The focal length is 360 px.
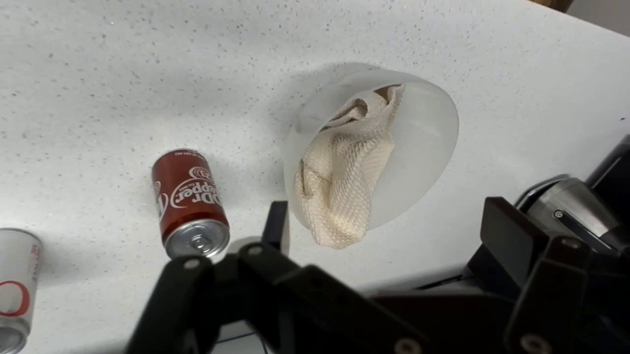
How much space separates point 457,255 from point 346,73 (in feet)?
1.993

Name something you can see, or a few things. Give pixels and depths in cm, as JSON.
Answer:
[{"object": "pale speckled counter", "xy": [98, 108], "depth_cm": 30.8}]

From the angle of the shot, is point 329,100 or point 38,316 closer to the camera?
point 329,100

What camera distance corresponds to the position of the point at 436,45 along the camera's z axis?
0.419 metres

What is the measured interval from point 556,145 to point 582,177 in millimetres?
237

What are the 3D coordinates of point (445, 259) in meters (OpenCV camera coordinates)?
(0.288, 0.198, 0.817)

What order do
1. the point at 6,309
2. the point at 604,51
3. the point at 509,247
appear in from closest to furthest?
1. the point at 509,247
2. the point at 6,309
3. the point at 604,51

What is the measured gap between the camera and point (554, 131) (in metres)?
0.658

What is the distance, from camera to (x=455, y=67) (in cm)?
45.4

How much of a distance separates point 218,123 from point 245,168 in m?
0.069

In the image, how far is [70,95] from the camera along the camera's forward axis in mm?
293

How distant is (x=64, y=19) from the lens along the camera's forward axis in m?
0.261

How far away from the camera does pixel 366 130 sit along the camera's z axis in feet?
1.018

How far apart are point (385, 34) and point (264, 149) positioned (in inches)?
7.15

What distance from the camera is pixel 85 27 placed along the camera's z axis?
0.881 feet

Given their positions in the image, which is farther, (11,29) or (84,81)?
(84,81)

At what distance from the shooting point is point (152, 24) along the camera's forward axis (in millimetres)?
286

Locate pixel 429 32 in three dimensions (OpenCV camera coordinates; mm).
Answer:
(125, -158, 404)
